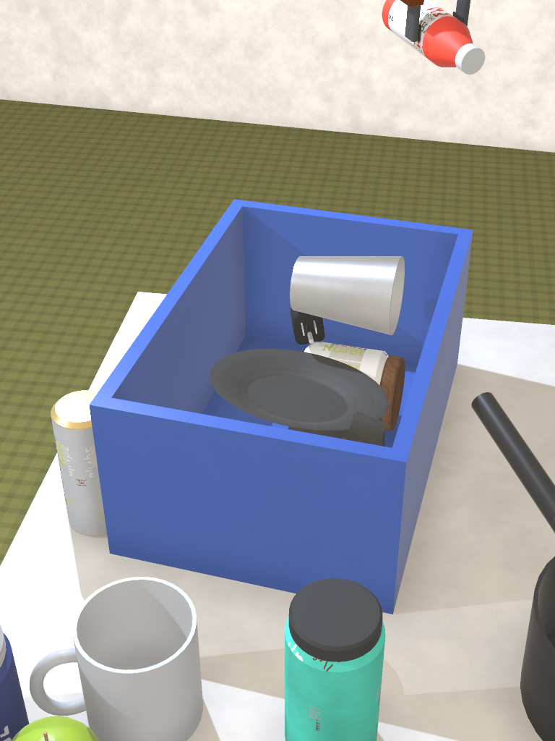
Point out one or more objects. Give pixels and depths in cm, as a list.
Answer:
- mug (128,642): 82.8 cm
- cup (350,289): 99.1 cm

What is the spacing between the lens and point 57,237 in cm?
273.7

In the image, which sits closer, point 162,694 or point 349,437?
point 162,694

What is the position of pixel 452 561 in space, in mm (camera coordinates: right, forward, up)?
(156, 940, -171)

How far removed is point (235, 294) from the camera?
1162 millimetres

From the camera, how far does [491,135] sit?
3.169 meters

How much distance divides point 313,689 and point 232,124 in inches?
110.84

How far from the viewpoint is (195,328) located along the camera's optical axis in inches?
41.04

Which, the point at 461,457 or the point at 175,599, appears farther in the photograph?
the point at 461,457

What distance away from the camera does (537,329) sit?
1241mm

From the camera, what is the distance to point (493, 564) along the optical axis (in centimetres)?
93.7

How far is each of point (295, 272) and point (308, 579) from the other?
296 mm

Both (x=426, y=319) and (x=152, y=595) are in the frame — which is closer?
(x=152, y=595)

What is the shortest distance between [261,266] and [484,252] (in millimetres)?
1599

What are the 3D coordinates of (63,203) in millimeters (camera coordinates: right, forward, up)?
(-589, 2893, 459)

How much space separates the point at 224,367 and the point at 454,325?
23.8 centimetres

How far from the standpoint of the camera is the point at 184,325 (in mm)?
1009

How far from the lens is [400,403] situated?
1.083 metres
